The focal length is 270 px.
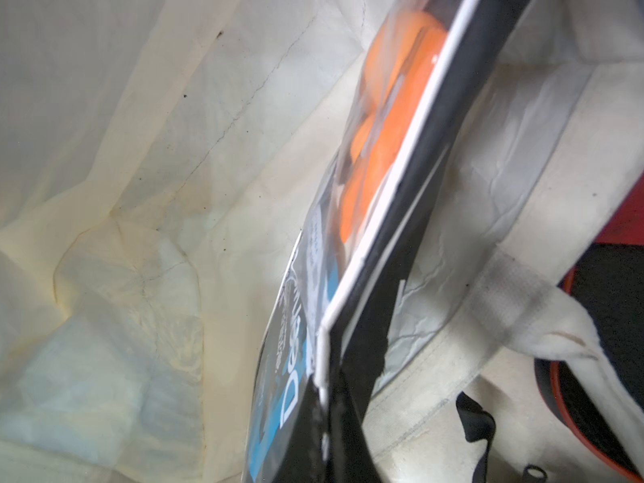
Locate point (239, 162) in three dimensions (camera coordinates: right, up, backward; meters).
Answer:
(-0.104, 0.094, -0.345)

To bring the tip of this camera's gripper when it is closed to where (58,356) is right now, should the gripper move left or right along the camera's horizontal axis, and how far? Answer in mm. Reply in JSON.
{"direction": "left", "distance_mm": 148}

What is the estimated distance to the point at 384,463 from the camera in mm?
193

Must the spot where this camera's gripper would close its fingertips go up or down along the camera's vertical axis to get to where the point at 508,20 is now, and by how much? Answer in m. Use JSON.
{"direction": "up", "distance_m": 0.092}

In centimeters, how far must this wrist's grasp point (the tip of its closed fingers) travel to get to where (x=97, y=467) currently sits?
14.3

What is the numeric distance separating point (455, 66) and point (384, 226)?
0.037 m

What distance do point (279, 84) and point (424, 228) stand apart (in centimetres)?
30.2

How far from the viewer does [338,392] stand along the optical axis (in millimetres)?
83

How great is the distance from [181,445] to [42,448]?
76mm

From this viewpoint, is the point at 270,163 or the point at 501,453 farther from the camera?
the point at 270,163

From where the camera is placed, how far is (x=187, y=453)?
0.613 ft

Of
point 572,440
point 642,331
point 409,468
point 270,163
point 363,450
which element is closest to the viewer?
point 363,450

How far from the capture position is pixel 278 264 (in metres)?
0.298

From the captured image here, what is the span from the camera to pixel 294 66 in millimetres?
309

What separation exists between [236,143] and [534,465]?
14.71 inches

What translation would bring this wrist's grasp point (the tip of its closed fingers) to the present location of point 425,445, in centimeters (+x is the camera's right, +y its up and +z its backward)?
(6.8, -7.8, -8.8)

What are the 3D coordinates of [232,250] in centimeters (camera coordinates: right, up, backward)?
(-11.1, -1.1, -33.8)

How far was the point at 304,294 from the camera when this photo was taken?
0.422 feet

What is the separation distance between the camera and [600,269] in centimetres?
13.4

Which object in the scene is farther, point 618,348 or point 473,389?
point 473,389

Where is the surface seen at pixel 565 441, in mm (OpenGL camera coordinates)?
(133, -102, -147)

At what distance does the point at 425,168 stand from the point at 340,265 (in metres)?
0.037

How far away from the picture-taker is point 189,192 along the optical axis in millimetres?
351

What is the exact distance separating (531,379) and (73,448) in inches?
10.05

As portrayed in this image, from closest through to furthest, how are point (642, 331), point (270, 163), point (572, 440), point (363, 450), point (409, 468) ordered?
1. point (363, 450)
2. point (642, 331)
3. point (572, 440)
4. point (409, 468)
5. point (270, 163)

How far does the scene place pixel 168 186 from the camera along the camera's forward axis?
34.0 cm
